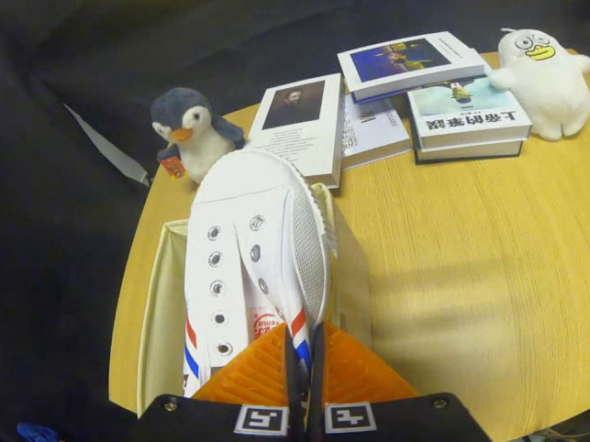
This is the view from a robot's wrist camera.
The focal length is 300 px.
what depth is the wooden counter seen at x=516, y=252 at
(Unit: cm) Digits only.
30.2
Distance of the plush penguin seen at x=194, y=127 from the lens in cm? Digits only.
45.0
depth of the storage box seen at x=161, y=307
(Unit: cm) Digits only.
28.3
What's the range from the camera to the surface at x=350, y=381 in cm? Digits only.
9.1
Please tell me the depth of the surface at x=101, y=154 as seen from the camera. (Unit: cm) Digits only.
91.3
Looking at this photo, what's the depth of the surface at x=228, y=42 in cm? Digits only.
61.8
i need the depth for the surface at x=517, y=136
(Unit: cm) Digits only.
32.0
Straight-line distance, the storage box seen at x=161, y=307 to the plush penguin seen at x=194, y=127 in cm? Digits only.
32.4
